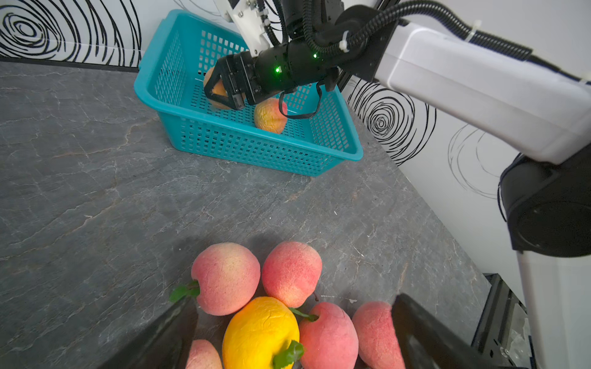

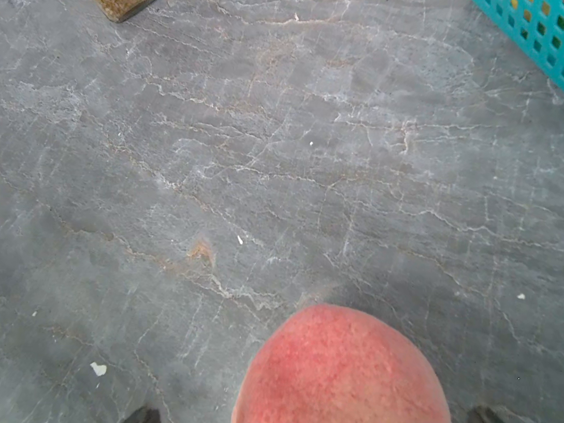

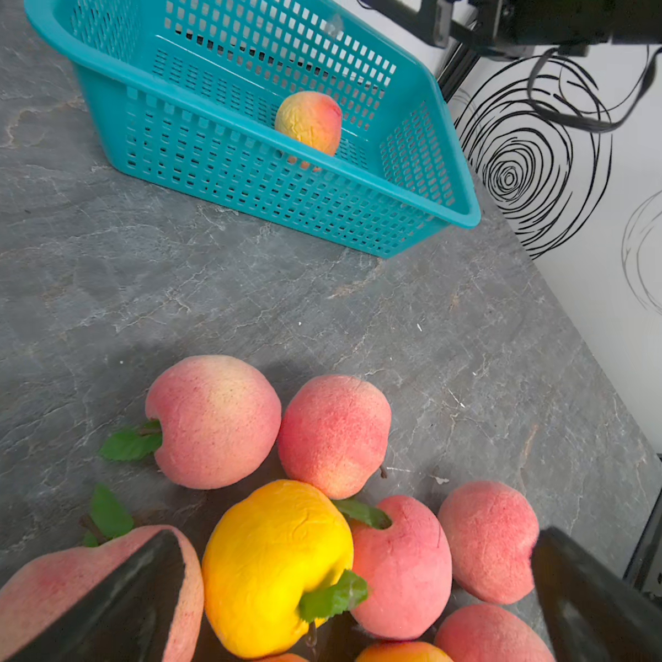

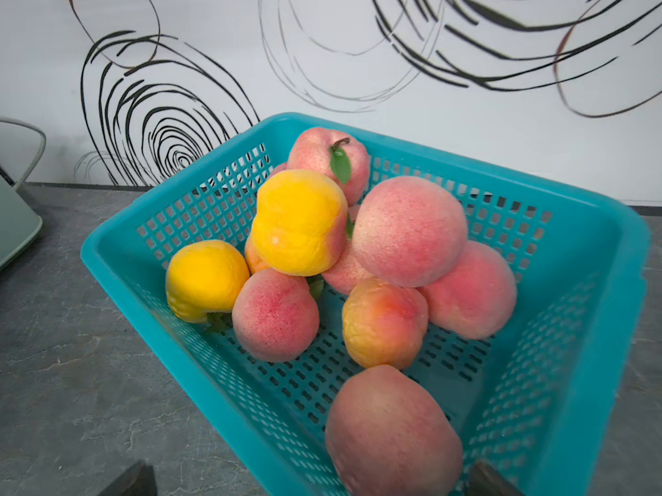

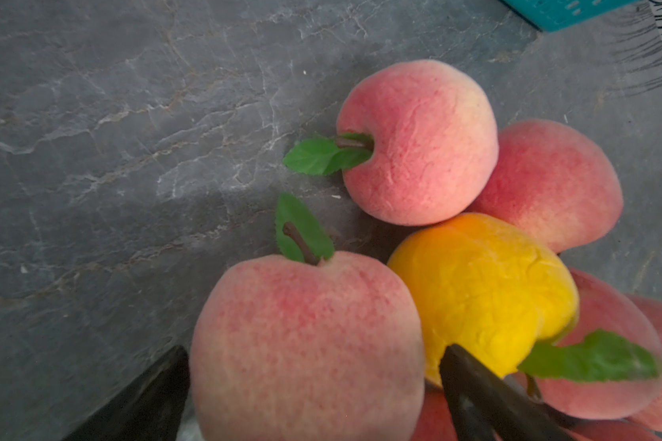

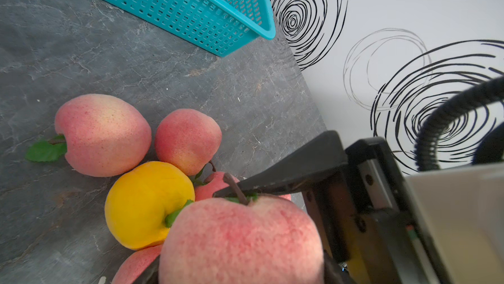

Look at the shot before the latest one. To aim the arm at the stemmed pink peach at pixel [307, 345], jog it 0.2 centimetres to the left and 2.9 centimetres up.
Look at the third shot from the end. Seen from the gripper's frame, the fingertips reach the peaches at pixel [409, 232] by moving 5.8 centimetres to the right, 1.4 centimetres up and 12.1 centimetres forward.
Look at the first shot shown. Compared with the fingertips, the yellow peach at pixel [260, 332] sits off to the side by 3.2 centimetres to the left.
